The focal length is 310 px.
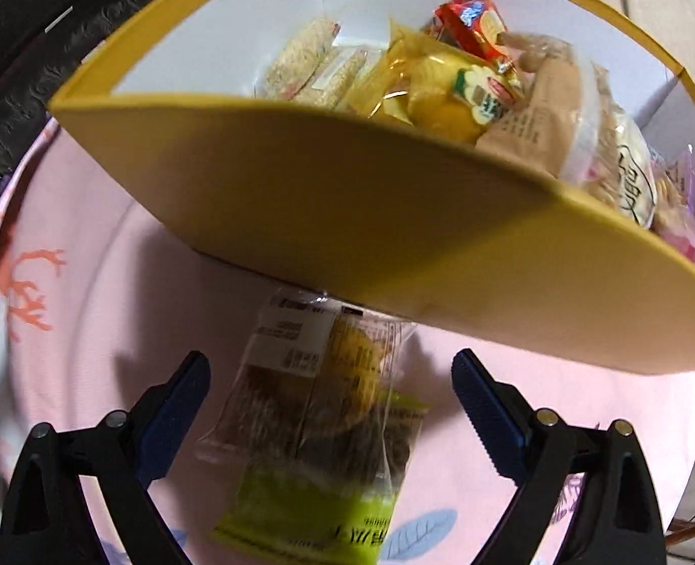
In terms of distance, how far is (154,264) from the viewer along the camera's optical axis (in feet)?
0.534

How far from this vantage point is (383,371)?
0.453 feet

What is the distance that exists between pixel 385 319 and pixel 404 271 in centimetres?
6.5

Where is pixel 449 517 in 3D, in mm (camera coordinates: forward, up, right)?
(131, -133, 59)

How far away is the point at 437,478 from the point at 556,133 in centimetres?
17.1

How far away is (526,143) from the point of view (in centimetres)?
9.4

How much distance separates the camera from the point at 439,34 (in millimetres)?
135

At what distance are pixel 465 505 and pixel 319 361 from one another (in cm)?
12.4

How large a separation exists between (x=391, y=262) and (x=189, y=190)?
6.3cm

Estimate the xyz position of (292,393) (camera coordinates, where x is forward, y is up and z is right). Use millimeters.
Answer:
(118, -45, -21)

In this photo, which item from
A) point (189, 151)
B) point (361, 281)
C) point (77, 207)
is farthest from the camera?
point (77, 207)

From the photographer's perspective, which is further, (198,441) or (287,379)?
(198,441)

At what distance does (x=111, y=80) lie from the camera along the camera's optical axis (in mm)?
60

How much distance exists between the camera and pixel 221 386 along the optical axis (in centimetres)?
14.8

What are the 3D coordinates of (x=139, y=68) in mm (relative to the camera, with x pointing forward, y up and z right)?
(69, 73, -71)

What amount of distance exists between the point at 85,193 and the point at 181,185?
0.638 ft

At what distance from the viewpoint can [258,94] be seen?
160 millimetres

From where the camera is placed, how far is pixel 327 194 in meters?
0.064

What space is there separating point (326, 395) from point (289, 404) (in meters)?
0.015

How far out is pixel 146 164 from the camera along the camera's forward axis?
7.0cm

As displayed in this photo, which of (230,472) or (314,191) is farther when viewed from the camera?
(230,472)

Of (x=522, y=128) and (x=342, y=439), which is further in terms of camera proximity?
(x=342, y=439)

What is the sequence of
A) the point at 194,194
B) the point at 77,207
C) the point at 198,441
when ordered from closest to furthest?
the point at 194,194, the point at 198,441, the point at 77,207
